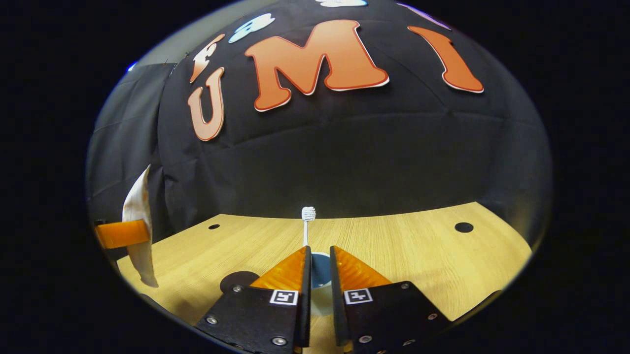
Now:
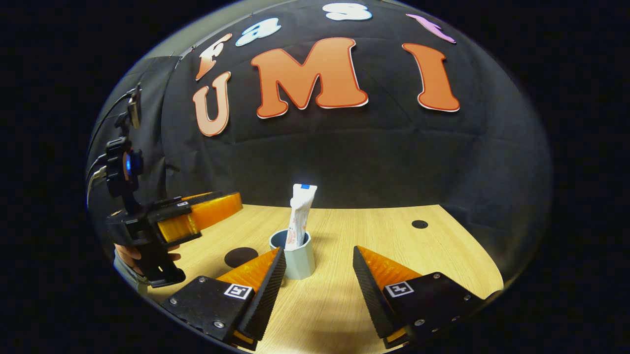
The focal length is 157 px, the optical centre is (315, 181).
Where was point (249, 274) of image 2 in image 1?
on the gripper
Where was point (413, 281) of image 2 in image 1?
on the gripper
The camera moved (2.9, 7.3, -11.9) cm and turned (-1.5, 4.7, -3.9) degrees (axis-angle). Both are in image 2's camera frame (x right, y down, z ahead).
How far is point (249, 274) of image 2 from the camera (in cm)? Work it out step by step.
Same point in image 1: it moves with the camera, so can't triangulate
Depth ≈ 8.8 cm
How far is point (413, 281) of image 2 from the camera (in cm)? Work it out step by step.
Same point in image 1: it moves with the camera, so can't triangulate
Depth ≈ 6.1 cm
